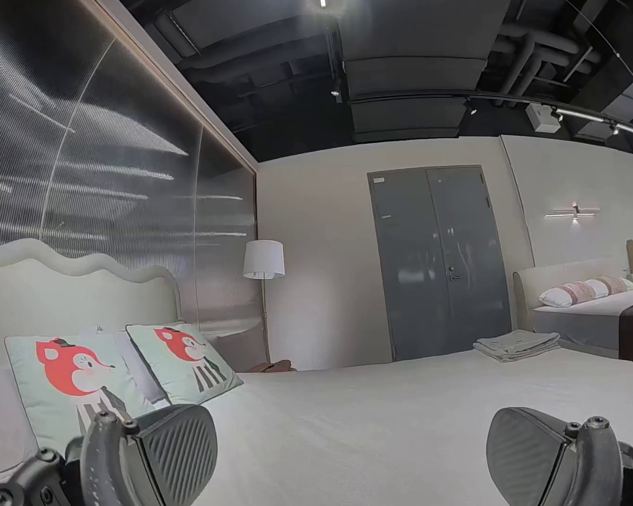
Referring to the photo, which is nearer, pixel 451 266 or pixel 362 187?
pixel 451 266

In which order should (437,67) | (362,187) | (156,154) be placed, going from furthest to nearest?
(362,187), (437,67), (156,154)

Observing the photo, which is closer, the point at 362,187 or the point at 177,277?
the point at 177,277

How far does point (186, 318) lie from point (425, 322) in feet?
7.50

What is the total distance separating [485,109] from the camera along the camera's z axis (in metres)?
2.95

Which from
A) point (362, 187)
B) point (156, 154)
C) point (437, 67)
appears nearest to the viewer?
point (156, 154)

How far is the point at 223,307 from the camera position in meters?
2.19

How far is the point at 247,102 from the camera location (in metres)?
3.45

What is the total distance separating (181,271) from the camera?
1.74 m

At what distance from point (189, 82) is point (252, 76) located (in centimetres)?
80.6

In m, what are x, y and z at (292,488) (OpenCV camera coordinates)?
(-0.058, 0.393, 0.332)

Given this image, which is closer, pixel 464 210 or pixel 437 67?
pixel 437 67

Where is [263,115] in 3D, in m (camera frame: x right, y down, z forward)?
(-0.807, -1.989, 3.542)

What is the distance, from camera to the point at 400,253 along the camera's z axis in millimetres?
2809

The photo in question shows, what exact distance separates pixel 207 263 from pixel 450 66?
107.84 inches

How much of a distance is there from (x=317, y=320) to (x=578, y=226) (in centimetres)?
364.0

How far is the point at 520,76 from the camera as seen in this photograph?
7.762 feet

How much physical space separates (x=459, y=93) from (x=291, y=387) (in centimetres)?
291.2

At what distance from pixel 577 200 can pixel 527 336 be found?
10.459 ft

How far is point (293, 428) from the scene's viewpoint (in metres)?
0.59

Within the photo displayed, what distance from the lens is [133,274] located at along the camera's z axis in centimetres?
122.1

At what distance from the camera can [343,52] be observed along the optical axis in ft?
5.91

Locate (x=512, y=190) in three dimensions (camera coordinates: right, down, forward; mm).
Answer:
(2382, -860, 2659)
